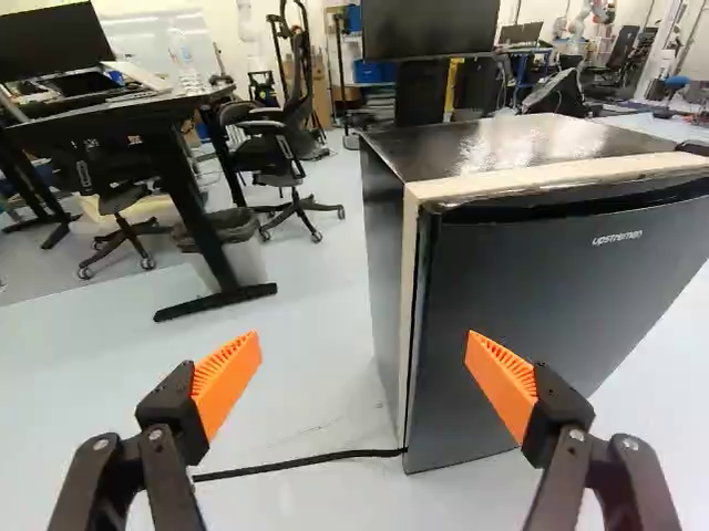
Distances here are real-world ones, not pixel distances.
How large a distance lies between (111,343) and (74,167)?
0.836 meters

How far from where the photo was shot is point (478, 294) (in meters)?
0.328

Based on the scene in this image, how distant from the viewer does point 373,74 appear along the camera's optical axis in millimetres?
3865

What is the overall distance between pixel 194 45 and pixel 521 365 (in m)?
4.587

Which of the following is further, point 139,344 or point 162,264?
point 162,264

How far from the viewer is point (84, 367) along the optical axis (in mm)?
1077

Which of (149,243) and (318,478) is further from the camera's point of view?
(149,243)

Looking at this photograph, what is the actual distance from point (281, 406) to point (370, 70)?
4.578 metres

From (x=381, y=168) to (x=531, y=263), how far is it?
0.823ft

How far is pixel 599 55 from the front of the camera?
19.125 ft

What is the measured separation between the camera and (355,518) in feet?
2.209

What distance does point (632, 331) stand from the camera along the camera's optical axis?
1.507 feet

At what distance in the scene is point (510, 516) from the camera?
0.654 metres

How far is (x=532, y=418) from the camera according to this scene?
0.113 meters

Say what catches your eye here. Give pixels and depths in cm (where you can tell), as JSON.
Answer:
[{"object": "small fridge", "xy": [382, 222]}, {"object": "floor", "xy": [315, 386], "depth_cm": 96.0}, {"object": "black cable", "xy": [298, 462]}]

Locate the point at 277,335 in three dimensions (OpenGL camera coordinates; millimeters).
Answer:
(-387, -255, -1156)

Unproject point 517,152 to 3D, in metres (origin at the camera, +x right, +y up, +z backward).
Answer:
(0.217, 0.180, -0.375)
